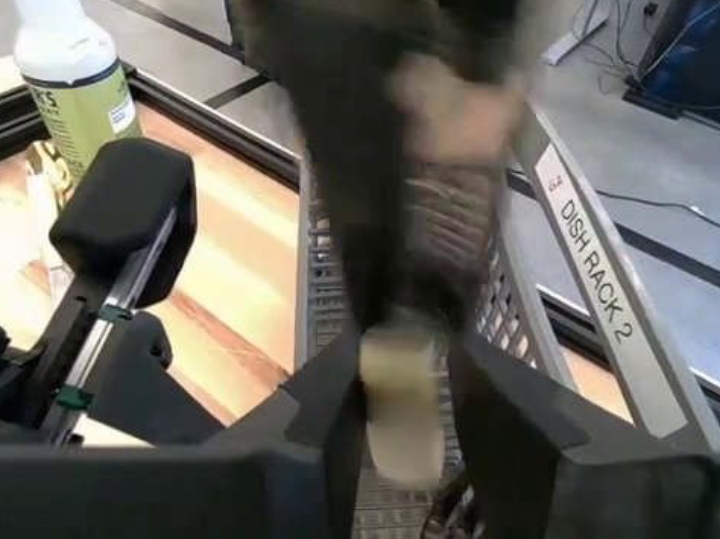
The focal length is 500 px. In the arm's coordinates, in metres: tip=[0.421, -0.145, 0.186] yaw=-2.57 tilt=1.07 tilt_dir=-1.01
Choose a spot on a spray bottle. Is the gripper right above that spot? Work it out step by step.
Spray bottle: at (67, 59)
Going straight down, the gripper lands at: (411, 345)
Offset right in the image ≈ -0.221 m
Offset up in the image ≈ 0.278 m
Image right, in the arm's axes = (cos(yaw), sin(yaw)) = (cos(-2.57), sin(-2.57)) = (-0.841, -0.541)
Image up, in the arm's axes = (-sin(yaw), cos(yaw)) = (0.541, -0.841)
Move = offset right · image right + offset up · image up = -0.221 · (-0.841, -0.541) + 0.278 · (0.541, -0.841) = (0.336, -0.114) m
Target = tip + move = (0.421, -0.145) + (0.336, -0.114) = (0.757, -0.259) m
Length of the move = √(0.336² + (-0.114)²) = 0.355 m
Lined up (within 0.02 m)? 0.355 ≥ 0.02, so no
